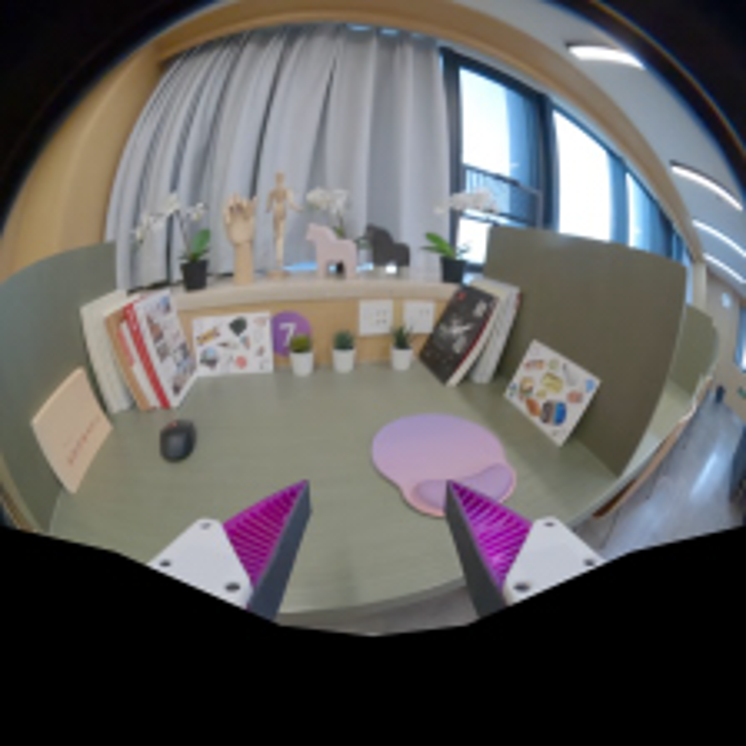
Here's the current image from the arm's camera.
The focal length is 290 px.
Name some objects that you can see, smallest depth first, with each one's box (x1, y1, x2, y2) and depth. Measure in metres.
- black computer mouse: [160, 420, 196, 463], 0.401 m
- purple mouse pad: [373, 413, 516, 516], 0.456 m
- book: [127, 290, 196, 410], 0.526 m
- book: [506, 340, 599, 446], 0.535 m
- wooden mannequin figure: [223, 193, 256, 286], 0.604 m
- book: [470, 276, 520, 383], 0.606 m
- white orchid plant: [423, 190, 500, 260], 0.622 m
- white orchid plant: [133, 193, 210, 263], 0.633 m
- book: [193, 313, 273, 376], 0.672 m
- book: [420, 286, 500, 386], 0.686 m
- small potted plant: [290, 333, 313, 376], 0.691 m
- purple round sign: [273, 310, 310, 356], 0.703 m
- wooden mannequin figure: [266, 173, 303, 276], 0.705 m
- small potted plant: [333, 330, 356, 373], 0.717 m
- pink horse figurine: [306, 223, 356, 280], 0.729 m
- small potted plant: [390, 326, 413, 370], 0.734 m
- black horse figurine: [366, 223, 410, 273], 0.766 m
- small potted plant: [423, 233, 470, 283], 0.770 m

